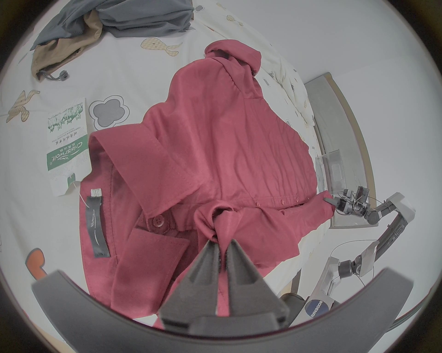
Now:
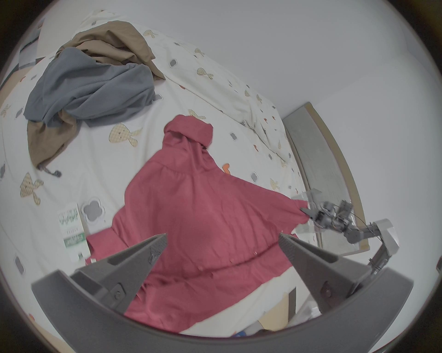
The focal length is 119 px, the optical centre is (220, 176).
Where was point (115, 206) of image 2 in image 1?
[149, 104]
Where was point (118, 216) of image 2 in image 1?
[156, 110]
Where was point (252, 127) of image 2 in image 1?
[280, 81]
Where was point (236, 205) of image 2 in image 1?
[280, 144]
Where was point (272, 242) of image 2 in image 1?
[306, 194]
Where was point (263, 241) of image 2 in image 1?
[301, 191]
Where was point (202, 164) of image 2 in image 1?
[253, 87]
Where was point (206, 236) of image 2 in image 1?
[260, 167]
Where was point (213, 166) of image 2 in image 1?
[261, 95]
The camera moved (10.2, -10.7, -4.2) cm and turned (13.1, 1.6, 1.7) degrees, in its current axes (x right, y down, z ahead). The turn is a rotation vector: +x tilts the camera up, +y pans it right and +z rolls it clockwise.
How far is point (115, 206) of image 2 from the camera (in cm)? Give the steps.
In image 1: (149, 104)
Lens distortion: too large to triangulate
Estimated depth ~ 17.2 cm
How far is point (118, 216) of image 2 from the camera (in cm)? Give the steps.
In image 1: (156, 110)
Lens distortion: too large to triangulate
Estimated depth ~ 15.6 cm
